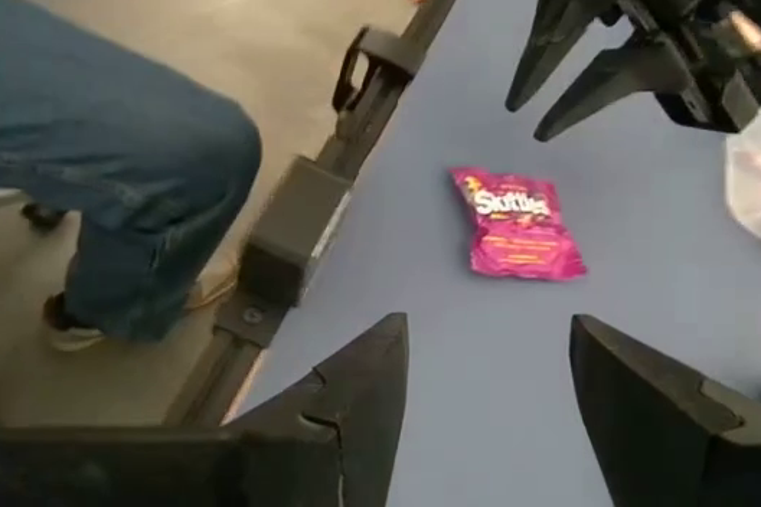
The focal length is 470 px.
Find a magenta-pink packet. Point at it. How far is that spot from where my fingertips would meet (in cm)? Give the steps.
Where the fingertips would meet: at (493, 329), depth: about 10.9 cm
Magenta-pink packet: at (525, 248), depth: about 26.7 cm
Forward = object depth - fingertip depth = 26.7 - 10.9 = 15.8 cm
Right of the fingertips: about 3.4 cm
Down from the fingertips: about -1.9 cm
Distance = sqrt(forward^2 + right^2 + down^2) = sqrt(15.8^2 + 3.4^2 + (-1.9)^2) = 16.3 cm
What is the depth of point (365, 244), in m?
0.231
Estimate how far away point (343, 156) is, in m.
0.247
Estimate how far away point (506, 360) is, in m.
0.242
